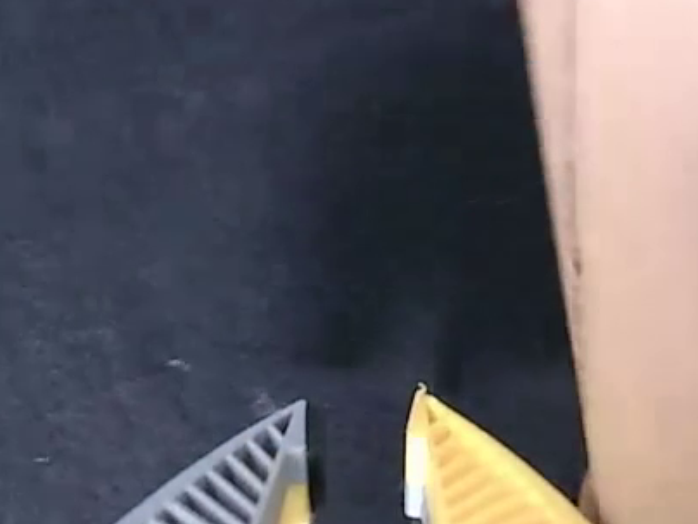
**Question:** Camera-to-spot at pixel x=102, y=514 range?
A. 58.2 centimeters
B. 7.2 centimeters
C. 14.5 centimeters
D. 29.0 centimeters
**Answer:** C

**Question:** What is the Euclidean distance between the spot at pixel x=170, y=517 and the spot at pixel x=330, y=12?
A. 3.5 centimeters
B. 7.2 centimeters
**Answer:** B

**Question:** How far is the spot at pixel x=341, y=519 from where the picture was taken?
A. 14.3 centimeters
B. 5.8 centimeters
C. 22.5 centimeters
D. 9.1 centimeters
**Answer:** A

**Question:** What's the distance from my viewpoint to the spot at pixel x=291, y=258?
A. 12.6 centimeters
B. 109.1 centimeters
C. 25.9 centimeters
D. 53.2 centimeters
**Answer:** A

